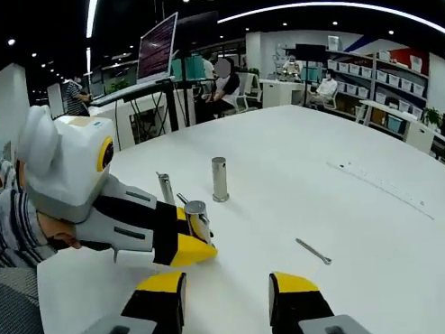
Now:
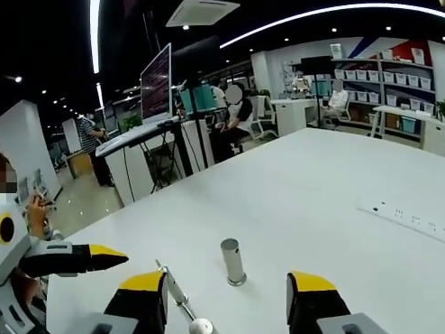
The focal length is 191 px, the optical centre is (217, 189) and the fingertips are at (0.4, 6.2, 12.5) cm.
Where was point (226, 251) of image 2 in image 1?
[215, 164]
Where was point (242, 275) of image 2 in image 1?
[226, 194]
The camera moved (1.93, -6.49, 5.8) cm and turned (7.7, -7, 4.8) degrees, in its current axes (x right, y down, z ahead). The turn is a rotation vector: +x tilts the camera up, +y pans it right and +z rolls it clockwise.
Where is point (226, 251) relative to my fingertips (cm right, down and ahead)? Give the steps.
Same point in image 1: (215, 164)
Lens distortion: small
With the camera's turn undone = (215, 164) rotated by (-7.7, 7, -4.8) degrees = (237, 189)
Shift in y = 189 - 251 = -62 px
Pixels from centre = 189 - 189 = 0 px
Depth = (focal length × move down - pixels from centre × move ahead) / shift = (191 × (-6.49) - 0 × 5.8) / (-62) = (-1239.59 - 0) / (-62) = -1239.59 / (-62) = 20.0 cm
Right of the camera = (x - centre x) × depth / focal length = (226 - 217) × 20.0 / 191 = 0.9 cm
Down from the camera = (y - centre y) × depth / focal length = (251 - 189) × 20.0 / 191 = 6.5 cm
Offset = (right, down, depth) - fingertips = (0.9, 6.5, 20.0) - (0.4, 6.2, 12.5) = (0.5, 0.3, 7.5) cm
Would the fingertips close on that exact spot? no
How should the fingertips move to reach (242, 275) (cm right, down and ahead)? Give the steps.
Same point in image 1: (226, 194)
Lens distortion: too large to triangulate
Depth by eye ≈ 21.6 cm
Right of the camera ≈ 3.1 cm
Down from the camera ≈ 10.5 cm
Offset = (right, down, depth) - fingertips = (3.1, 10.5, 21.6) - (0.4, 6.2, 12.5) = (2.7, 4.3, 9.1) cm
Would the fingertips close on that exact spot? no
